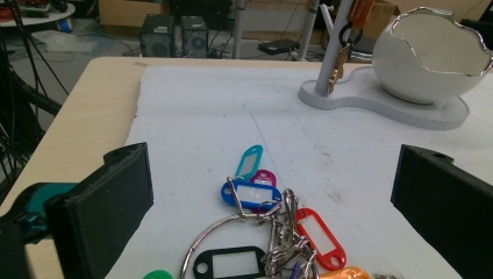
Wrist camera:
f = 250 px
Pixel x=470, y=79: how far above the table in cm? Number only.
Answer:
6.7
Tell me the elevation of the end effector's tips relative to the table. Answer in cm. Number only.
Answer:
9.1
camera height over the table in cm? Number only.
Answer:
16.6
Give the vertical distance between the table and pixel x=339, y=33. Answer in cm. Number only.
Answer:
9.2
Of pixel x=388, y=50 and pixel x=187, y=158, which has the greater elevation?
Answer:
pixel x=388, y=50
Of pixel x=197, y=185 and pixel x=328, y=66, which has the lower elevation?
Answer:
pixel x=197, y=185
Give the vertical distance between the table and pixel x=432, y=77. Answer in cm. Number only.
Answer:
6.2
